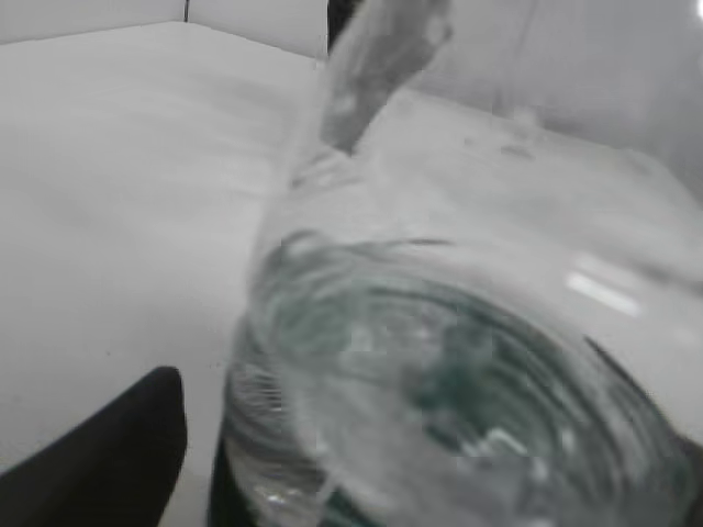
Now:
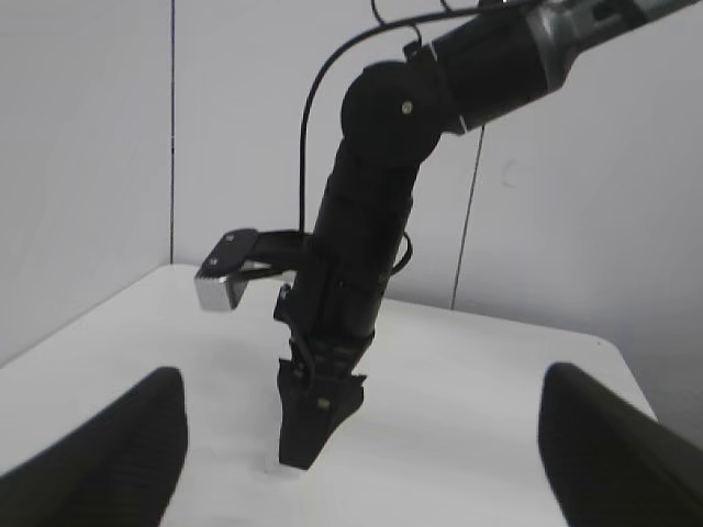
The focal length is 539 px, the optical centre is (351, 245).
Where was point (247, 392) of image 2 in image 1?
[267, 120]
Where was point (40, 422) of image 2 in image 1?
[22, 93]
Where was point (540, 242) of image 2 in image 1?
[614, 37]
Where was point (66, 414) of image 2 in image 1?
[54, 95]
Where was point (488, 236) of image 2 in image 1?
[554, 24]
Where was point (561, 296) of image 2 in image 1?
[621, 109]
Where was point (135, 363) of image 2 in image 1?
[137, 78]
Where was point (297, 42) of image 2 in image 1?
out of view
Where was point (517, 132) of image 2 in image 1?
out of view
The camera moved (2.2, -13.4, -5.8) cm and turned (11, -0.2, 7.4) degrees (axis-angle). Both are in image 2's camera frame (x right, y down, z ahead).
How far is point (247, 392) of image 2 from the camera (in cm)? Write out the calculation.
Match in image 1: (267, 120)
Lens distortion: small
Corrected for the turn = (267, 120) rotated by (-11, 0.2, -7.4) degrees = (262, 237)
Disparity in y = 237 - 392 = -155 px
Pixels from centre = 237 - 245 = -8 px
Depth = (focal length * move down - pixels from centre * move ahead) / disparity = (539 * (-13.4) - (-8) * (-5.8)) / (-155) = (-7222.6 - 46.4) / (-155) = -7269 / (-155) = 46.9 cm
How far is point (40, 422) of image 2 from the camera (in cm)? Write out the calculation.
Match in image 1: (22, 93)
Lens distortion: small
Corrected for the turn = (22, 93) rotated by (-11, 0.2, -7.4) degrees = (24, 242)
Disparity in y = 242 - 422 = -180 px
Pixels from centre = 242 - 245 = -3 px
Depth = (focal length * move down - pixels from centre * move ahead) / disparity = (539 * (-13.4) - (-3) * (-5.8)) / (-180) = (-7222.6 - 17.4) / (-180) = -7240 / (-180) = 40.2 cm
